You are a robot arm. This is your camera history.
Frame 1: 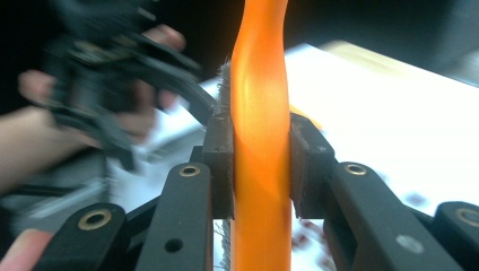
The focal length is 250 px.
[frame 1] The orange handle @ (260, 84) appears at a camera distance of 3 inches.
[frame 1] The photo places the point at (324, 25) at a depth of 49 inches.
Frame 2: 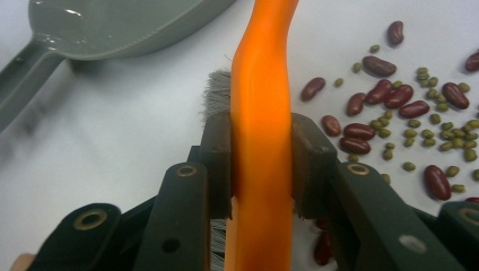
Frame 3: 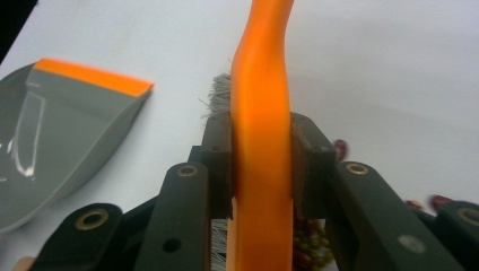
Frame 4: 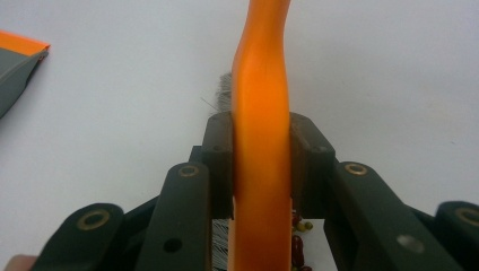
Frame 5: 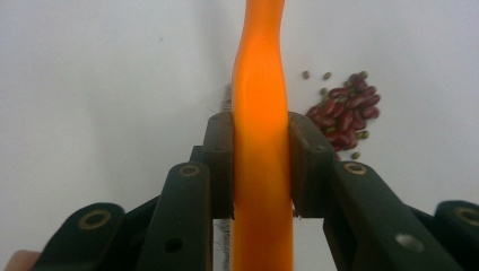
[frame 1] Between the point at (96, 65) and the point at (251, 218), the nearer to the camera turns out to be the point at (251, 218).
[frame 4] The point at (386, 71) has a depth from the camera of 6 inches.
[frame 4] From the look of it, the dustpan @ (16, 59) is 8 inches from the camera.
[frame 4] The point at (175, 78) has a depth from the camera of 7 inches.
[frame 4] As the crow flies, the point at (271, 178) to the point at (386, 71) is 5 inches.
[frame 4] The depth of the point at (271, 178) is 3 inches.
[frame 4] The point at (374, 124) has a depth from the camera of 6 inches.
